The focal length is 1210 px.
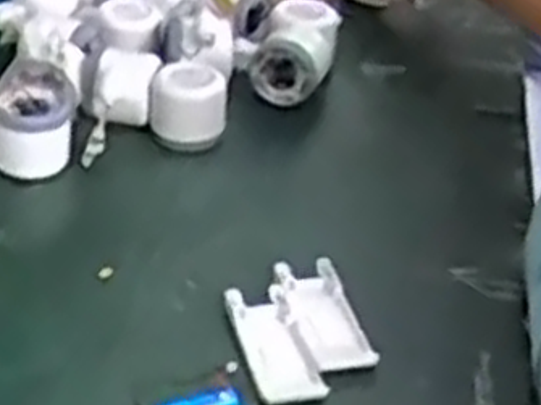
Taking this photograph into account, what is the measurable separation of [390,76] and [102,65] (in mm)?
305

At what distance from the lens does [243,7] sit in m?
1.100

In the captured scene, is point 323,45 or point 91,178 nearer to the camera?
point 91,178

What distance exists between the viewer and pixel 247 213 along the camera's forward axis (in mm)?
923

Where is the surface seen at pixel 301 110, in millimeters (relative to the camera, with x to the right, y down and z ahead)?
(27, -81, 1068)

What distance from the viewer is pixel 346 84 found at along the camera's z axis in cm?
107.5

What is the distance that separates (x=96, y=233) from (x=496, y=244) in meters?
0.293

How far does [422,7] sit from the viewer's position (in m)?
1.263

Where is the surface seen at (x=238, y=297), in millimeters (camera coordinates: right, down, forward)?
(-21, 62, 793)

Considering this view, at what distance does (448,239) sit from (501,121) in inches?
8.41

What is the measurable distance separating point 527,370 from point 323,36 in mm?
424

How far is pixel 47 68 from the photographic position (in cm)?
96.3

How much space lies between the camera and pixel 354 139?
982 mm

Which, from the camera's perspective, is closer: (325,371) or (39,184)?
(325,371)

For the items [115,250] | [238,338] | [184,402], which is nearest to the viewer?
[184,402]

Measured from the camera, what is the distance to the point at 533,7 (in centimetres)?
109.4

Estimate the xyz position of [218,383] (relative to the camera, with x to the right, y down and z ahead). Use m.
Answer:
(-0.030, 0.106, 0.710)

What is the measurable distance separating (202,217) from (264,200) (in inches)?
2.05

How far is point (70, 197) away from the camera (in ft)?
3.000

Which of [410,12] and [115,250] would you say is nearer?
[115,250]

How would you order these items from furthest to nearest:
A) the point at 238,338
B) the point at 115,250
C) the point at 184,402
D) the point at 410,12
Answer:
the point at 410,12 → the point at 115,250 → the point at 238,338 → the point at 184,402

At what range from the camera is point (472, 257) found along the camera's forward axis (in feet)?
2.921

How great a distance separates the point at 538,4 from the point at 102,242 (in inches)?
18.34
